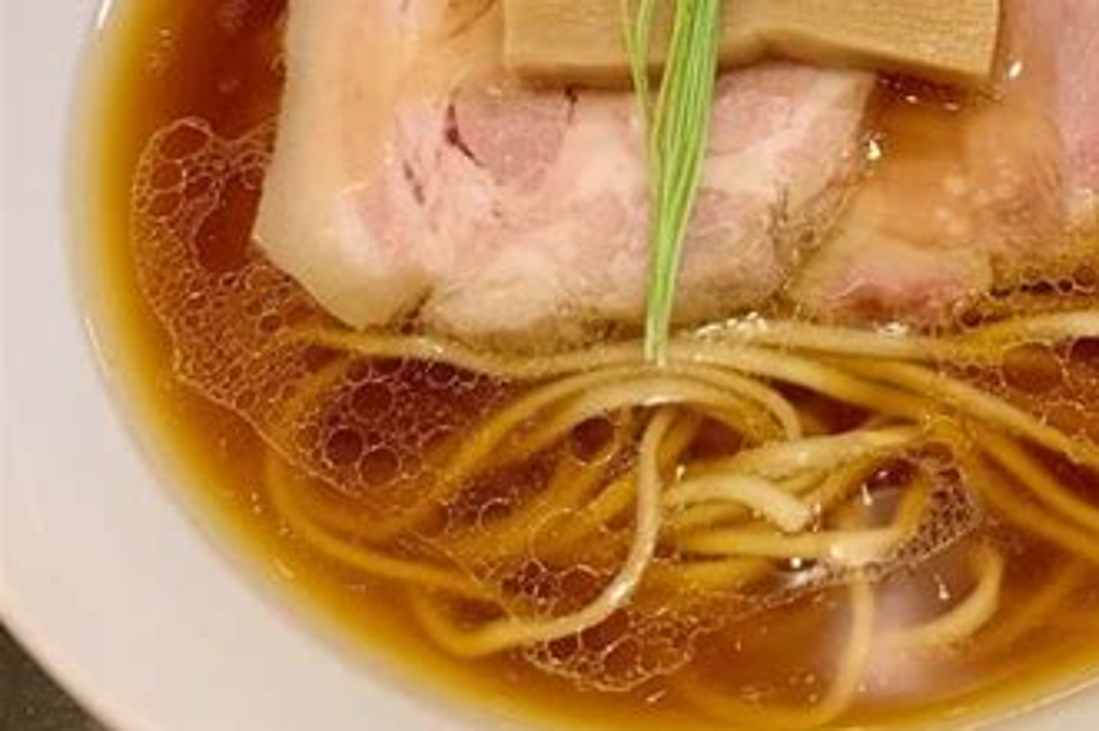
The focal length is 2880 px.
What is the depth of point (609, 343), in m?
0.339
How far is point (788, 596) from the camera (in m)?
0.325
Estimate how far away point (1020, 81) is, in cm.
34.5
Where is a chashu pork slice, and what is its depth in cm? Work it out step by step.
Position in the image: (496, 147)
Edge pixels: (290, 1), (788, 267)
Apparent size = √((788 − 290)² + (267 − 1)²) = 565 px
True size ≈ 6.7 cm
Depth = focal length × true size ÷ apparent size = 2880 × 6.7 ÷ 565 = 34.2 cm
